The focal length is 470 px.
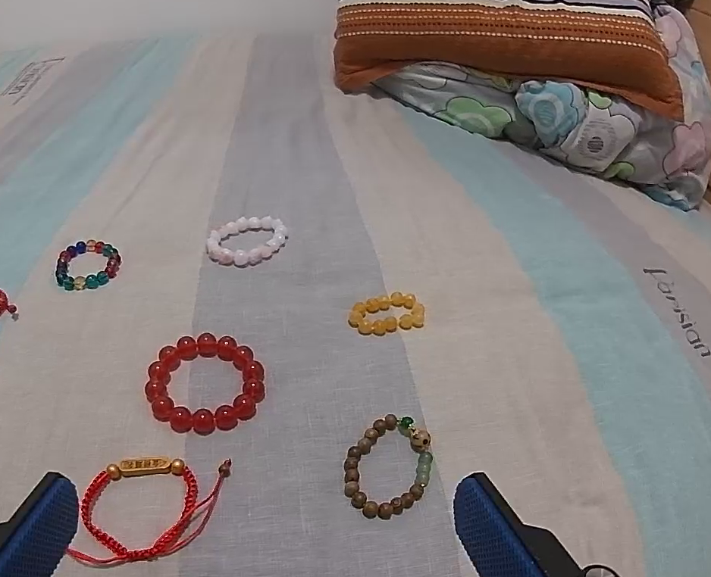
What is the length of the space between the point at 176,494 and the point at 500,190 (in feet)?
1.781

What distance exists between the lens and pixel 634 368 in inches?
14.08

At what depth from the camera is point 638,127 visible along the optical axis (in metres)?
0.676

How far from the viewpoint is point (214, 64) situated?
0.909 meters

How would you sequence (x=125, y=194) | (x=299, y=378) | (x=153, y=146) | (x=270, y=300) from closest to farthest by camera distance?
(x=299, y=378), (x=270, y=300), (x=125, y=194), (x=153, y=146)

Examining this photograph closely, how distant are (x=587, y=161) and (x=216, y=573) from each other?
82.0 cm

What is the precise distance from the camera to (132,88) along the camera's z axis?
78.0cm

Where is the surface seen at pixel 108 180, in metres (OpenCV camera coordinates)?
(-0.279, -0.134, 0.478)

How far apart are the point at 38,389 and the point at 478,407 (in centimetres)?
29.4

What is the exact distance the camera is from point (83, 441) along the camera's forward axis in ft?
0.745

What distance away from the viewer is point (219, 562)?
0.195m

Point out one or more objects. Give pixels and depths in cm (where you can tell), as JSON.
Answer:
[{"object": "red cord bracelet", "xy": [137, 513]}, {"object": "bed", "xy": [523, 327], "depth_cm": 37.3}]

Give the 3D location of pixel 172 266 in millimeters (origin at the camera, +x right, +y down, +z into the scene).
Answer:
(-148, -21, 360)

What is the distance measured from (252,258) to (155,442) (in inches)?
6.96

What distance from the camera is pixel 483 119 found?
2.696 feet

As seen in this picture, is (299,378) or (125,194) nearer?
(299,378)

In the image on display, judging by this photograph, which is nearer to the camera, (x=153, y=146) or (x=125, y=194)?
(x=125, y=194)

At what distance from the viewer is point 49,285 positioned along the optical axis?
0.317 metres
